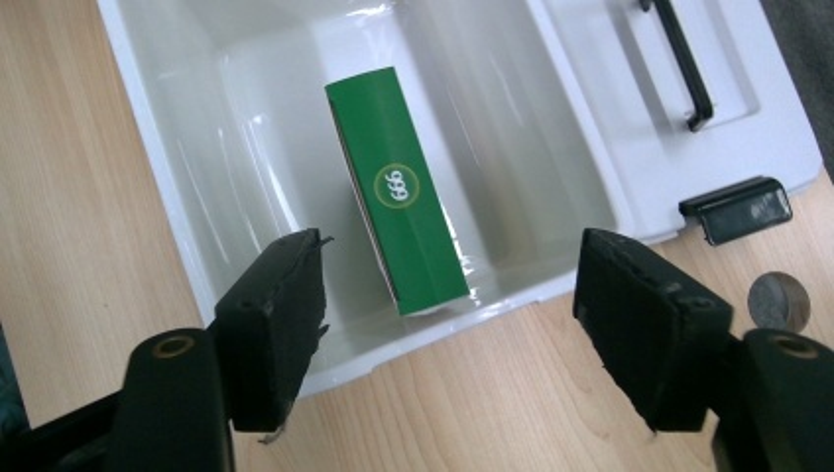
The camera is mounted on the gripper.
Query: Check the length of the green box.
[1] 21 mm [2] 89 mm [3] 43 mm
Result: 2
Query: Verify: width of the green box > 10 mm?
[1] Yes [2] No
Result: 1
